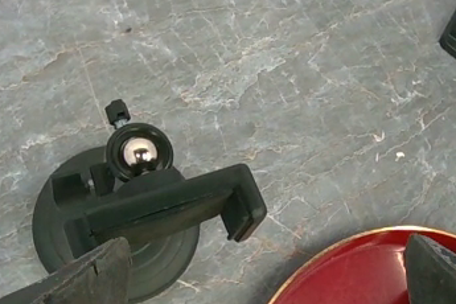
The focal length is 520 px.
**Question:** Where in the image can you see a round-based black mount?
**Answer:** [127, 209]

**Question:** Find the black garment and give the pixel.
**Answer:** no black garment in this image

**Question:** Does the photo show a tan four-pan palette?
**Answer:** no

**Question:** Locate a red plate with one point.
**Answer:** [333, 300]

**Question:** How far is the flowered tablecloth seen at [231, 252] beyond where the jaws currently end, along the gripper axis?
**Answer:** not found

